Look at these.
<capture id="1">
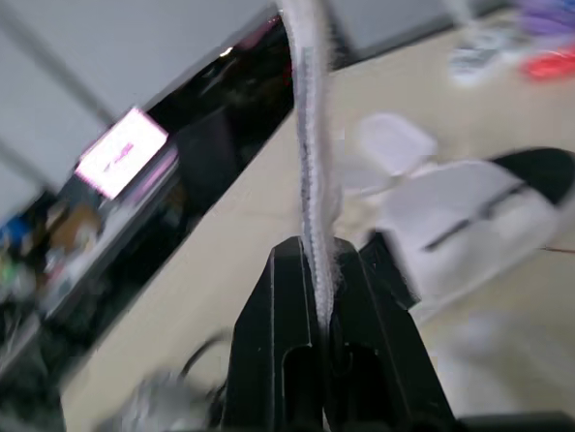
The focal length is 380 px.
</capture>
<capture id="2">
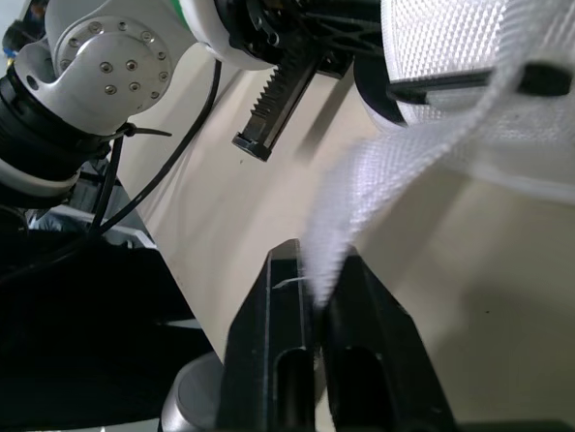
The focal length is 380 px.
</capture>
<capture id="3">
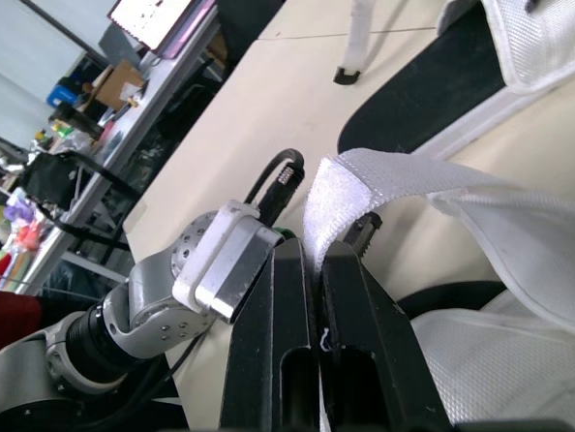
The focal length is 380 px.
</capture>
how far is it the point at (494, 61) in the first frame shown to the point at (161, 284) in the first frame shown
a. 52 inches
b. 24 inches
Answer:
b. 24 inches
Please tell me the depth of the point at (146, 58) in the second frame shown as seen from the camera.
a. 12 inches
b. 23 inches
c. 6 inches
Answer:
c. 6 inches
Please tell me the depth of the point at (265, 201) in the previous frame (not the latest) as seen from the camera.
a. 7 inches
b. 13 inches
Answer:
a. 7 inches
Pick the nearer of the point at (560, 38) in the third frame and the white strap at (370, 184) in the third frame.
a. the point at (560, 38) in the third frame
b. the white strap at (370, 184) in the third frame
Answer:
b. the white strap at (370, 184) in the third frame
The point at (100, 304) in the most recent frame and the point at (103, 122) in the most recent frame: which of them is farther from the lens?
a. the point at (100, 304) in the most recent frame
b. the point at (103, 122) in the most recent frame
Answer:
b. the point at (103, 122) in the most recent frame
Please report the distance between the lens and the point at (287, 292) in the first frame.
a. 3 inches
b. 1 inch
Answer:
a. 3 inches
